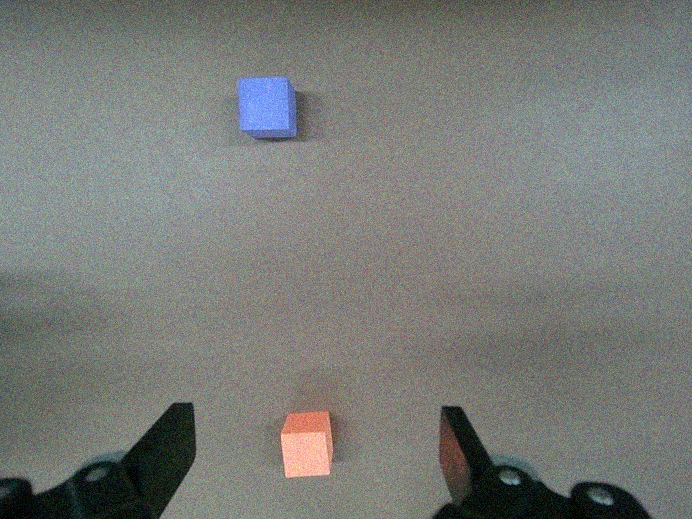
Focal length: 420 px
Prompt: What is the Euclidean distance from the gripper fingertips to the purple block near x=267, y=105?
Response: 16.5 inches

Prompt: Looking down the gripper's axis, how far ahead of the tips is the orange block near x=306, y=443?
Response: 14.3 inches

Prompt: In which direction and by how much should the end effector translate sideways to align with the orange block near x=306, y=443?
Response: Left by 1.6 inches

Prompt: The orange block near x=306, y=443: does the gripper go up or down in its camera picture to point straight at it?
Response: Down

